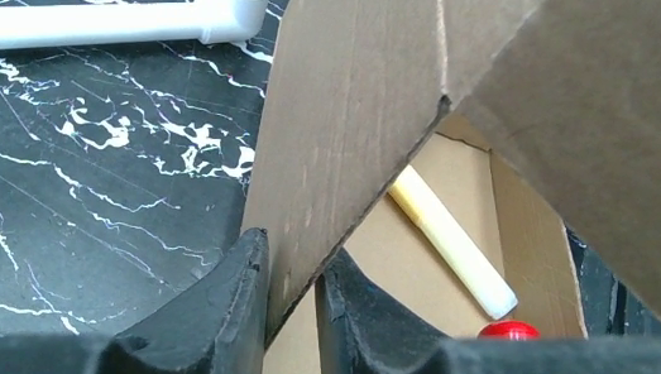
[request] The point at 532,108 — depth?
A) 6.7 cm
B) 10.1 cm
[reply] A
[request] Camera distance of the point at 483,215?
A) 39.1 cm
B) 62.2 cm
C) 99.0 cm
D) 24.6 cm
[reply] A
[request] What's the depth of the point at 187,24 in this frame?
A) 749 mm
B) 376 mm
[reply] B
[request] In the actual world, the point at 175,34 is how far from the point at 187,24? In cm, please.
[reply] 1.1 cm
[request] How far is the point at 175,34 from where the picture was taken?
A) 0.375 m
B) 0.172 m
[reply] A
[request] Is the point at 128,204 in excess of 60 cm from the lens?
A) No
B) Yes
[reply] A
